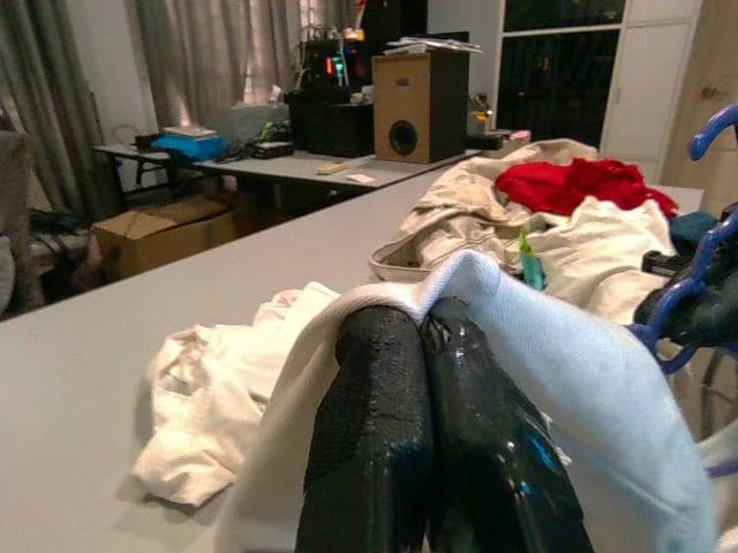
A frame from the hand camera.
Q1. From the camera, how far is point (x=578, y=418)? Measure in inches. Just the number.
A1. 4.2

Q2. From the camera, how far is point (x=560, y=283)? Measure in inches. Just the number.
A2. 22.3

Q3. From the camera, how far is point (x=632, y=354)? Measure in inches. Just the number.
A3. 4.5

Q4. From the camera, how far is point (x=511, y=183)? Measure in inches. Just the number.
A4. 31.3

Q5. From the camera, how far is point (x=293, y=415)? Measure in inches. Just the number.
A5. 4.2

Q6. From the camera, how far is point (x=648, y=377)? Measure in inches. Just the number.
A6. 4.5

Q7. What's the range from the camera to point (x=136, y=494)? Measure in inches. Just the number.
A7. 14.0

